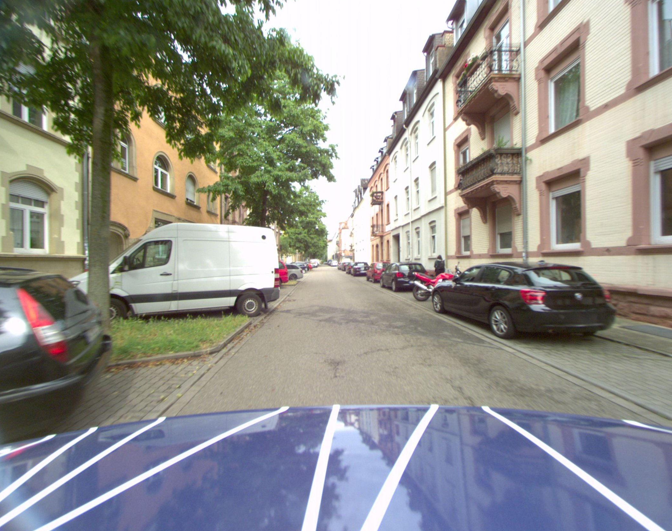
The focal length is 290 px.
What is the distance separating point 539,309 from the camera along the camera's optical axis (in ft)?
15.2

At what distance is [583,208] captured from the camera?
7200 millimetres

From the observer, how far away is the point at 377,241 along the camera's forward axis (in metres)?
34.9

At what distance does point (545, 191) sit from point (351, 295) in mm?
8787

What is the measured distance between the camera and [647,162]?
588 cm

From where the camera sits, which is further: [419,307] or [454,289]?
[419,307]

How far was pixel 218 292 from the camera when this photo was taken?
7.81 meters

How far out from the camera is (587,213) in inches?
281

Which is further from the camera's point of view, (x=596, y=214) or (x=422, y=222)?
(x=422, y=222)

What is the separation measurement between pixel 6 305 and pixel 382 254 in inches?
1231

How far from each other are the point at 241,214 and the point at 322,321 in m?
24.1

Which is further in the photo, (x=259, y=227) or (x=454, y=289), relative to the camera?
(x=259, y=227)

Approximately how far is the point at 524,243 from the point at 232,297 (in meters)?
9.08

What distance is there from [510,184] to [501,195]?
0.43 metres

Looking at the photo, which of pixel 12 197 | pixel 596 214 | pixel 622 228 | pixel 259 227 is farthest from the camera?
pixel 259 227

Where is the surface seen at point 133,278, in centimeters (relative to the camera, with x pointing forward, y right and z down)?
(684, -476, 29)

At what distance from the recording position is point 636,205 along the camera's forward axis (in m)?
6.00

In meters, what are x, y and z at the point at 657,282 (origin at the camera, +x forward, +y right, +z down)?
(5.67, 6.29, 0.33)

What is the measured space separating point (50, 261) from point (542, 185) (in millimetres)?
14900

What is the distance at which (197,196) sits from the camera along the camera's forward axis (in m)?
19.7

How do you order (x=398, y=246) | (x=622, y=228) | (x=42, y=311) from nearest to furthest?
(x=42, y=311) → (x=622, y=228) → (x=398, y=246)

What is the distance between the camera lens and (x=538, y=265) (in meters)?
8.80

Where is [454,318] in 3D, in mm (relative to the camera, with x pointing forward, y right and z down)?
(7814, 3179, 1416)
